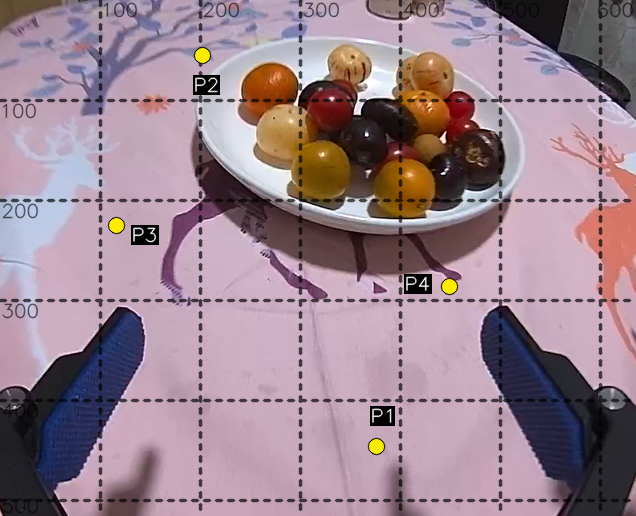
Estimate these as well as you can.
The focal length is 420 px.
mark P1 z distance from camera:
18.1 centimetres.
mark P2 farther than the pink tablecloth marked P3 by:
15.5 centimetres.
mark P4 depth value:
24.3 centimetres.
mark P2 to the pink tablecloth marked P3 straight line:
25.5 centimetres.
